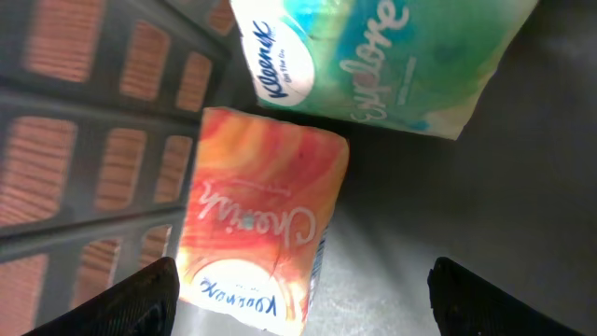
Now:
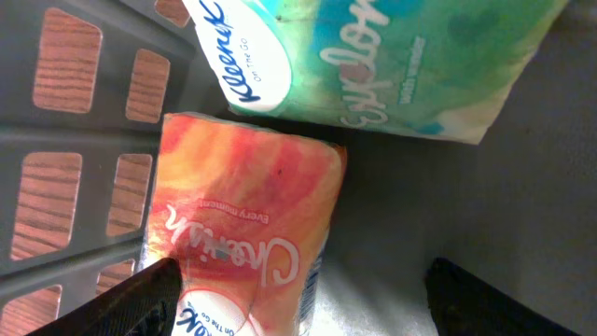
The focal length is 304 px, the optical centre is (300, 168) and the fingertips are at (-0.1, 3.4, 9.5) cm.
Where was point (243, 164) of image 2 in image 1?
[271, 149]
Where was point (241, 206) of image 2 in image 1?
[268, 183]
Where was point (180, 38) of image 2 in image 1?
[221, 44]
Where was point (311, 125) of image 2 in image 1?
[325, 119]
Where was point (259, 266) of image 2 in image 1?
[282, 231]
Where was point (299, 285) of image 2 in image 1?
[316, 244]
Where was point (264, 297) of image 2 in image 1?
[287, 255]
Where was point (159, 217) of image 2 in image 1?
[195, 192]
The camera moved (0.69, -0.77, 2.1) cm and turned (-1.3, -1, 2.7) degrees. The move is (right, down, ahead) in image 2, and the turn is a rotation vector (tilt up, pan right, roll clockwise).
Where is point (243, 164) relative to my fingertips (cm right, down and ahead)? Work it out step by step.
Same point in image 1: (271, 149)
Lens distortion: small
Without the rotation = (271, 149) rotated by (1.3, 1, -2.7) degrees = (275, 143)
Parallax in x = 275 - 243 = 32 px
Pixels from centre = 275 - 300 = -25 px
Depth = (focal length · move right - pixels from centre · move ahead) / parallax = (304 · 0.69 - (-25) · 2.1) / 32 = (209.76 - (-52.5)) / 32 = 262.26 / 32 = 8.2 cm
Right of the camera = (x - centre x) · depth / focal length = (243 - 300) · 8.2 / 304 = -1.5 cm
Down from the camera = (y - centre y) · depth / focal length = (164 - 168) · 8.2 / 304 = -0.1 cm
Offset = (right, down, depth) - fingertips = (-1.5, -0.1, 8.2) - (-0.1, 3.4, 9.5) = (-1.4, -3.5, -1.3) cm
Between the fingers? no
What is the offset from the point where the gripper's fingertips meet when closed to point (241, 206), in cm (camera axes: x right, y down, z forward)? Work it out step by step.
Same point in image 1: (268, 183)
Lens distortion: small
Without the rotation = (268, 183) rotated by (1.3, 1, -2.7) degrees = (274, 177)
Parallax in x = 274 - 241 = 33 px
Pixels from centre = 274 - 300 = -26 px
Depth = (focal length · move right - pixels from centre · move ahead) / parallax = (304 · 0.69 - (-26) · 2.1) / 33 = (209.76 - (-54.6)) / 33 = 264.36 / 33 = 8.0 cm
Right of the camera = (x - centre x) · depth / focal length = (241 - 300) · 8.0 / 304 = -1.6 cm
Down from the camera = (y - centre y) · depth / focal length = (206 - 168) · 8.0 / 304 = 1.0 cm
Offset = (right, down, depth) - fingertips = (-1.6, 1.0, 8.0) - (-0.1, 3.4, 9.5) = (-1.5, -2.4, -1.5) cm
Between the fingers? no
